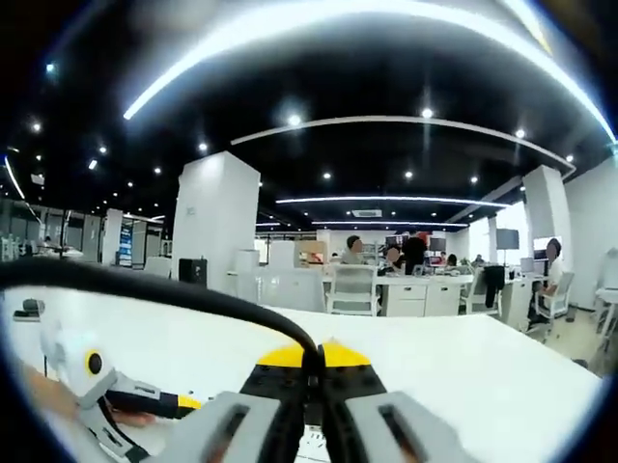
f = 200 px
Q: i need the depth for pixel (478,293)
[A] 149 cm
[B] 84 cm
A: [A] 149 cm
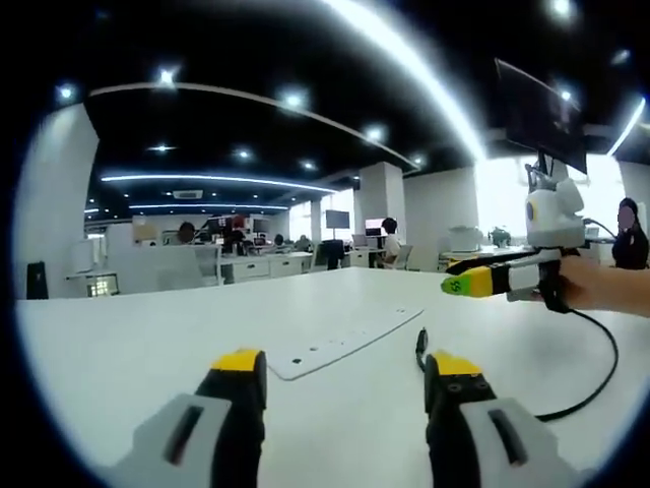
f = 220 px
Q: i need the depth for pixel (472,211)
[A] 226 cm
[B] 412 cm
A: [B] 412 cm
